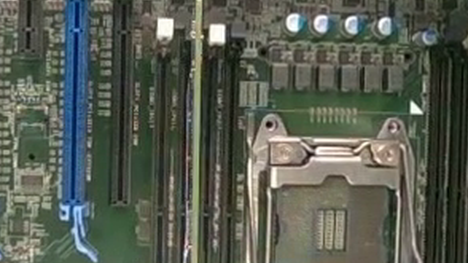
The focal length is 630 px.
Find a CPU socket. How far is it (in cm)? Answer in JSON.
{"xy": [331, 246], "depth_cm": 28.4}
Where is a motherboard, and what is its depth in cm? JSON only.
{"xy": [101, 121], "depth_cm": 28.2}
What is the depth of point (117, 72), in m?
0.279
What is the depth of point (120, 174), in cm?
28.0
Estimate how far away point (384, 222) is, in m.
0.285
